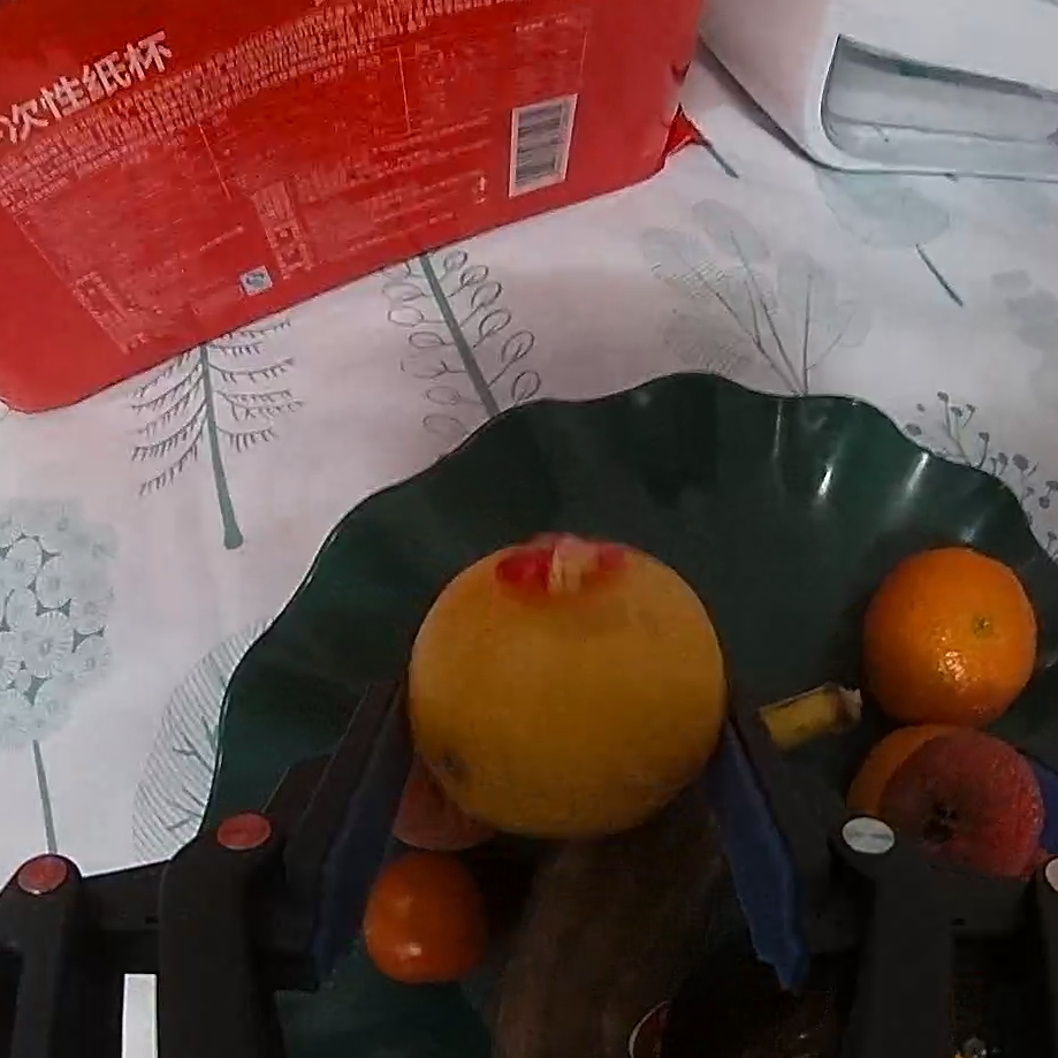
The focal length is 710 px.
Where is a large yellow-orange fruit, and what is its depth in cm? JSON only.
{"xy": [565, 691], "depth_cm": 9.4}
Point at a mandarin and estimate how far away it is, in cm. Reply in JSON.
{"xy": [951, 636], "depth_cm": 14.0}
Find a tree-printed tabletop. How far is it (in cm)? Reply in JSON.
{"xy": [954, 294], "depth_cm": 23.6}
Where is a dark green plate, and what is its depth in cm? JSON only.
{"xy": [782, 455], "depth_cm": 18.0}
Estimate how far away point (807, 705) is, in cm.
14.1
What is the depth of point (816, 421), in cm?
18.0
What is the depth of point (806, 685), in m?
0.167
